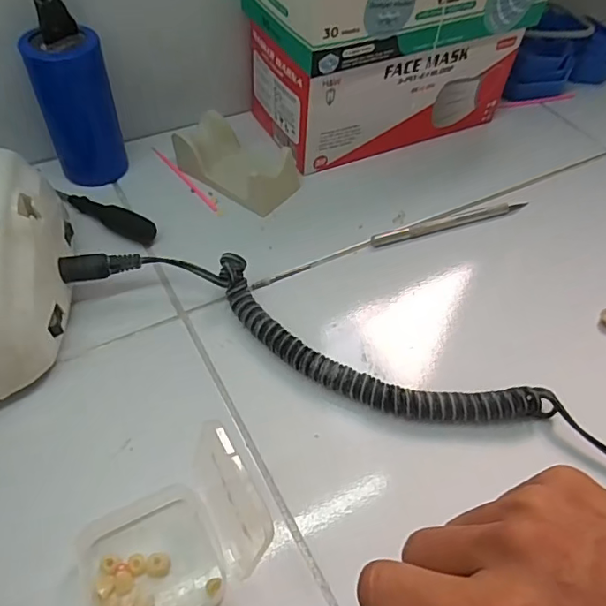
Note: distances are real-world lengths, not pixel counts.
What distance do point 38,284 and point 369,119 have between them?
26.4cm

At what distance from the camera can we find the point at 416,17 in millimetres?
349

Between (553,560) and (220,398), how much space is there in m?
0.182

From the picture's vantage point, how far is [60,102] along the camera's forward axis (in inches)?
13.81

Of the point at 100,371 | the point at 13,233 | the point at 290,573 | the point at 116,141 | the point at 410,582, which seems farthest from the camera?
the point at 116,141

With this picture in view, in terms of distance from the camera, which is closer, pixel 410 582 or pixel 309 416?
pixel 410 582

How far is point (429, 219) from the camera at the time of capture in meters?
0.391

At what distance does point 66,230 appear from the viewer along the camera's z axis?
337 mm

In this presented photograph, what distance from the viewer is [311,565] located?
0.246 metres

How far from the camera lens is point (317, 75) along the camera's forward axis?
0.348m

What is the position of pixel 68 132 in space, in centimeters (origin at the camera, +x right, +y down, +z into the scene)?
(-16.5, -12.0, 36.7)

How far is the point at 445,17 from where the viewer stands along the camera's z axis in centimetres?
35.8

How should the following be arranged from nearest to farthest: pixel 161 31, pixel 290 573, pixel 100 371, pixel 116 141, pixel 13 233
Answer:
pixel 290 573 → pixel 13 233 → pixel 100 371 → pixel 116 141 → pixel 161 31

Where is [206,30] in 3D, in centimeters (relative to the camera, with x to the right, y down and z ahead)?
(-9.1, -25.5, 49.0)

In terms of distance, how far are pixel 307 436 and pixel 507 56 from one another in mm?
349

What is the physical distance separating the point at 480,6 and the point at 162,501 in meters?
0.379

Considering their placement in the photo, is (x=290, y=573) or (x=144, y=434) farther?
(x=144, y=434)

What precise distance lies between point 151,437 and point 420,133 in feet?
1.051

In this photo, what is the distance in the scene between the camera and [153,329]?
32.6cm

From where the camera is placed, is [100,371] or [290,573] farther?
[100,371]

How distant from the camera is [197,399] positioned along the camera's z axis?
0.297m

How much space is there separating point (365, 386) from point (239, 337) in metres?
0.084

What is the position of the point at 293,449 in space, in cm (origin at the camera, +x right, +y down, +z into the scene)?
(-0.5, 7.9, 28.2)
